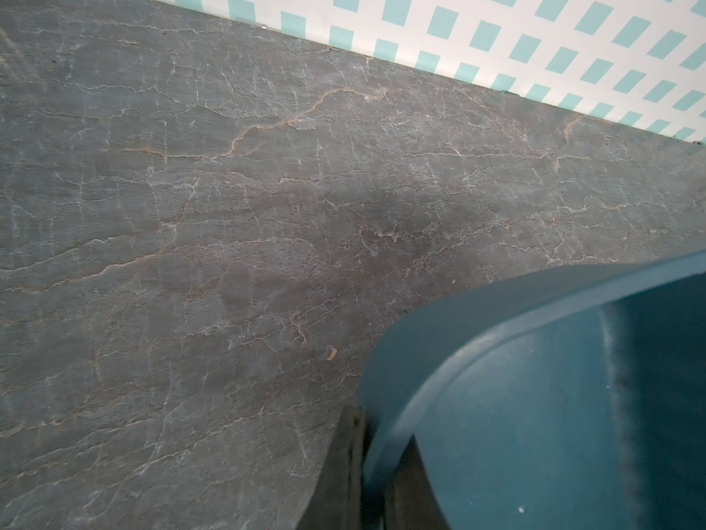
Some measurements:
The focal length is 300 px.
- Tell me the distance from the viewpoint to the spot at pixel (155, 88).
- About 0.274m.
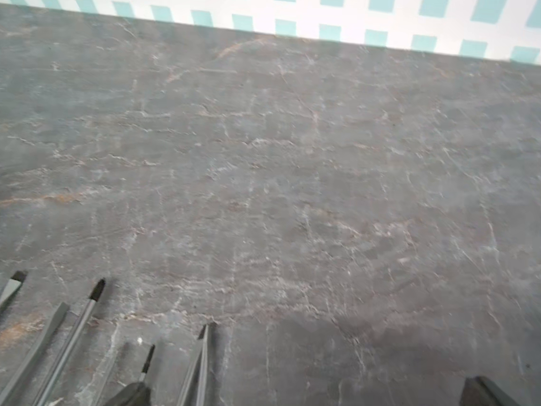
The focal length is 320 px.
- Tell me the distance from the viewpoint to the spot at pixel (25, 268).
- About 0.237m.
